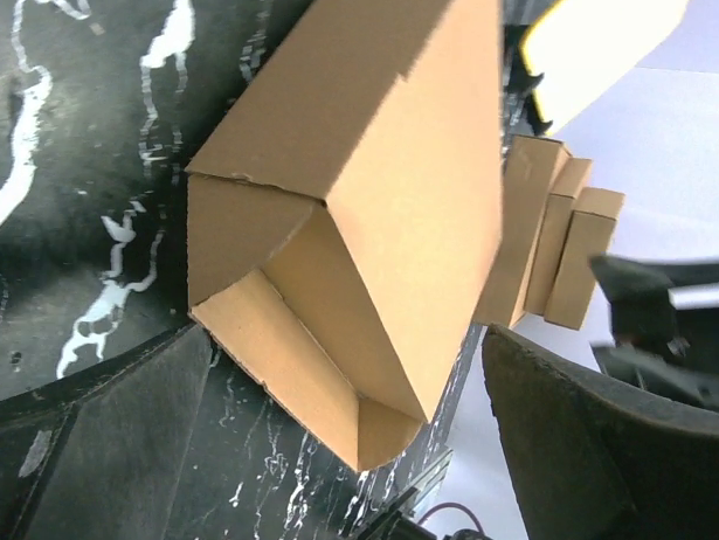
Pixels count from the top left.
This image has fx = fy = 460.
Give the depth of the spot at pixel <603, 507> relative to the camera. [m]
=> 0.077
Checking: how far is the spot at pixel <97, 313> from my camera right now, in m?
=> 0.159
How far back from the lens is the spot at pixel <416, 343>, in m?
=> 0.261
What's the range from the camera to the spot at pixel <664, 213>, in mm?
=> 752
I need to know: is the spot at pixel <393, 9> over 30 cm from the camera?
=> No.
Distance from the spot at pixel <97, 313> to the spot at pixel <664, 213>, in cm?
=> 84.5
